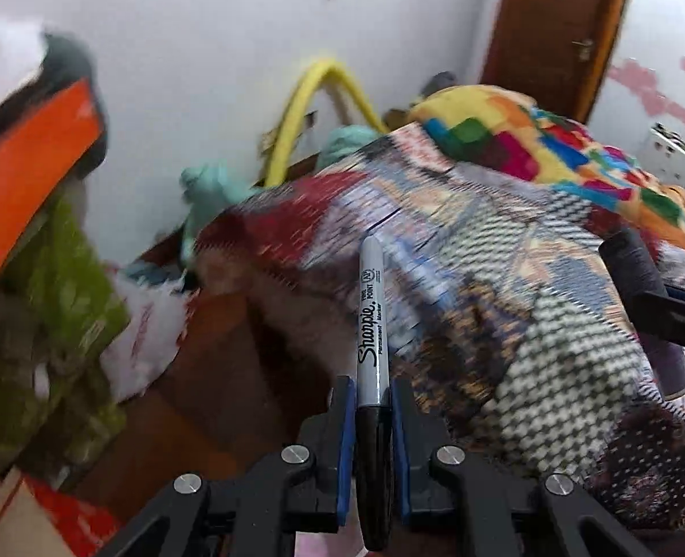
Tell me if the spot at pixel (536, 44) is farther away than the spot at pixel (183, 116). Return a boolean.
true
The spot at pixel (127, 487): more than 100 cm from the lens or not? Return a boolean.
false
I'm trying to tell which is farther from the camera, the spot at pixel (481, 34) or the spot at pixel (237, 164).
the spot at pixel (481, 34)
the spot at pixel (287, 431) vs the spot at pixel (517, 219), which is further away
the spot at pixel (287, 431)
